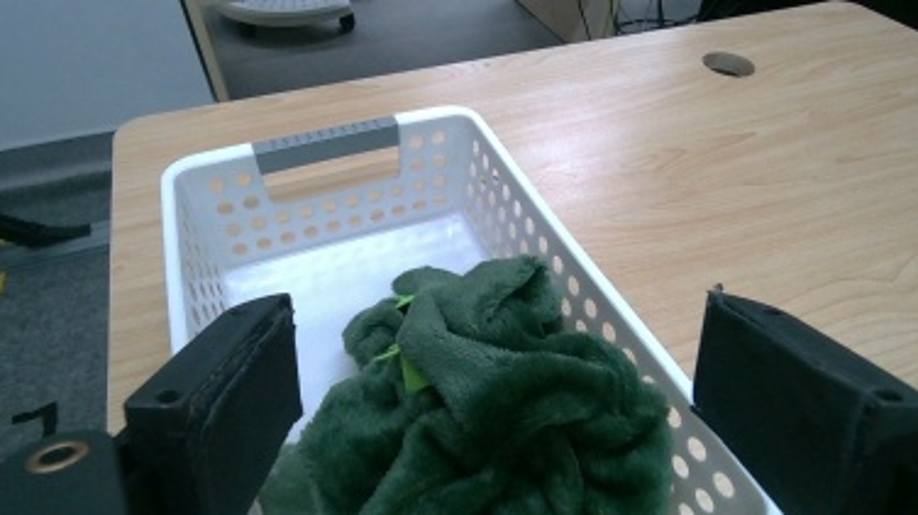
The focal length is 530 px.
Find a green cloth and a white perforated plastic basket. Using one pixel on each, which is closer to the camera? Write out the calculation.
Green cloth: pixel (487, 479), depth ~ 18.5 cm
White perforated plastic basket: pixel (321, 247), depth ~ 33.1 cm
Comparison: 18.5 < 33.1
Answer: green cloth
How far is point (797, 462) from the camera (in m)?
0.074
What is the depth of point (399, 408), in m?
0.210
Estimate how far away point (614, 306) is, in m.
0.216
